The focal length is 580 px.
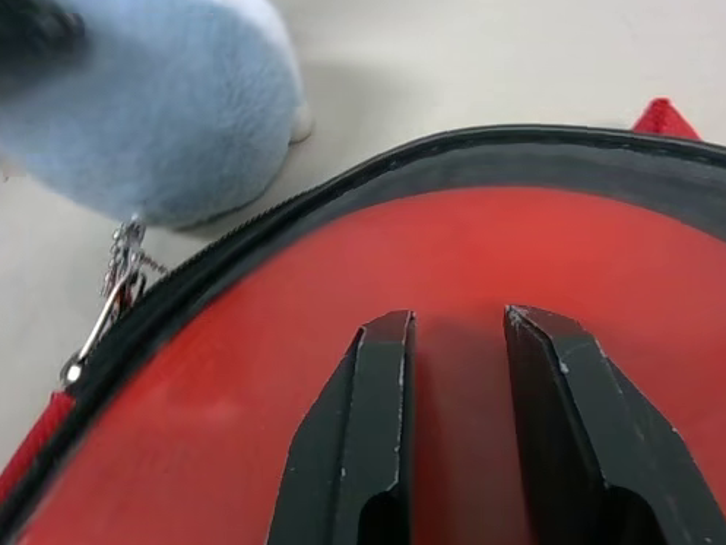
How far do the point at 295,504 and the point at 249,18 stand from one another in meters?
0.111

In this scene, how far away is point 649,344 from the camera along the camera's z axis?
0.099 m

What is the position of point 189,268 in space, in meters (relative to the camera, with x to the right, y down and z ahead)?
(-0.036, -0.001, 0.123)

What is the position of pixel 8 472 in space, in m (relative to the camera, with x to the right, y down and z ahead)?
(-0.064, 0.036, 0.106)

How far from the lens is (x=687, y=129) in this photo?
139mm

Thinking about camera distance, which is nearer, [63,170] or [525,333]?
[525,333]

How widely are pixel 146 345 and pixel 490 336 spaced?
67mm

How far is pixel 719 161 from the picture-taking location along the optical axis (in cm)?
11.4

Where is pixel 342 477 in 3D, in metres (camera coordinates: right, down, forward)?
(-0.002, 0.022, 0.062)

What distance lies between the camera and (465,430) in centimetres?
9.2

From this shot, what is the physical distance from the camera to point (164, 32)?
12.5 cm

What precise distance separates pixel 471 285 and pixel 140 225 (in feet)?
0.279

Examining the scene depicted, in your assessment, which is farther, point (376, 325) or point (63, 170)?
point (63, 170)

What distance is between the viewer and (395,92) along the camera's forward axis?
0.175m

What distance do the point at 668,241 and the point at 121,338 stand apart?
111 mm

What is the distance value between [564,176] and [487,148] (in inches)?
0.74

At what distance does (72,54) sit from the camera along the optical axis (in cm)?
12.3

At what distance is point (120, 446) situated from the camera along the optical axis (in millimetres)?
107

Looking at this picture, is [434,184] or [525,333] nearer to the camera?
[525,333]

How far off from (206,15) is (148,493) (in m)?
0.098

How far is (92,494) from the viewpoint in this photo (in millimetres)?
104
